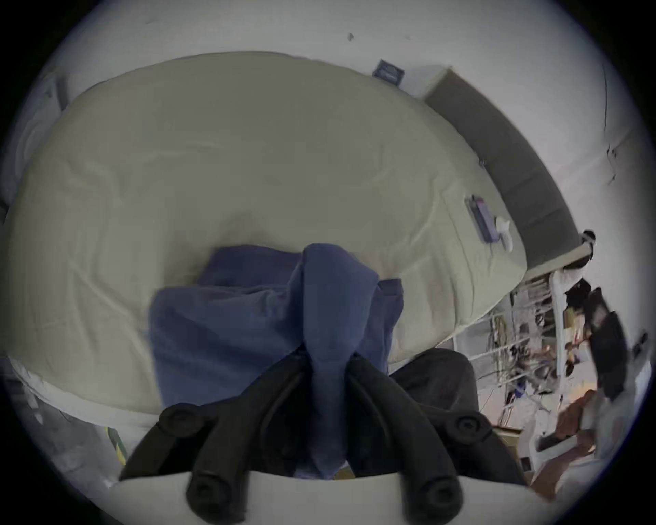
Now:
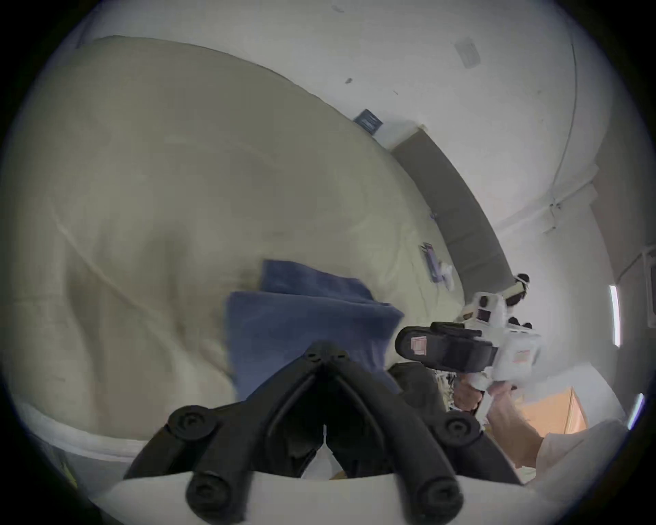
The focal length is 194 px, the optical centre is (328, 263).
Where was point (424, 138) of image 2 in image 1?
[456, 80]
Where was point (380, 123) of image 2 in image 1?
[402, 72]
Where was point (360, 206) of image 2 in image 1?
[370, 160]
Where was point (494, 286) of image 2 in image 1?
[556, 249]
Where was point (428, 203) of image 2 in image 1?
[474, 150]
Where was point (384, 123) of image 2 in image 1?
[406, 71]
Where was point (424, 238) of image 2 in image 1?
[471, 190]
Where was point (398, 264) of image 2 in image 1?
[430, 224]
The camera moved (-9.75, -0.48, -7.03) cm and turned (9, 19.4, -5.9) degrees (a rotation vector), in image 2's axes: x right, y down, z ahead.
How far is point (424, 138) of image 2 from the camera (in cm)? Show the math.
Same point in image 1: (456, 80)
Lens distortion: too large to triangulate
Depth ≈ 102.4 cm
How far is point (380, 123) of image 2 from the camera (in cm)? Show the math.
Same point in image 1: (402, 72)
Lens distortion: too large to triangulate
Depth ≈ 105.3 cm
